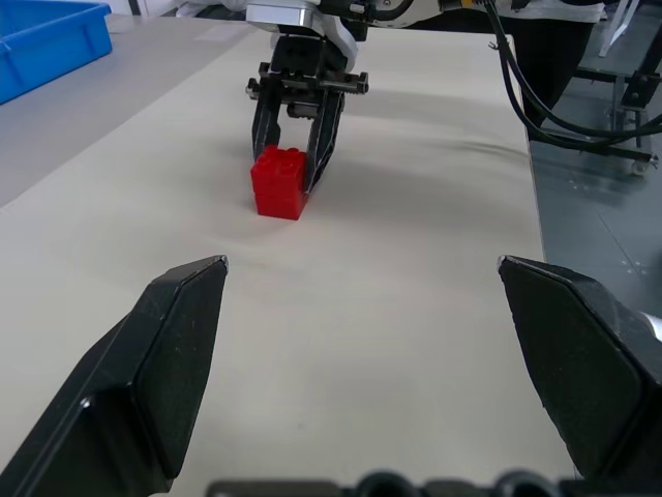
- camera depth of the spot at pixel (510, 220): 28.6cm
- closest between the red cube at pixel (279, 183) and the spot at pixel (148, 465): The spot at pixel (148, 465)
- the spot at pixel (531, 270)/the spot at pixel (448, 149) closer to camera: The spot at pixel (531, 270)
- farther target (the spot at pixel (300, 70), the spot at pixel (501, 128)): The spot at pixel (501, 128)
- measured depth of the spot at pixel (514, 238): 27.0cm
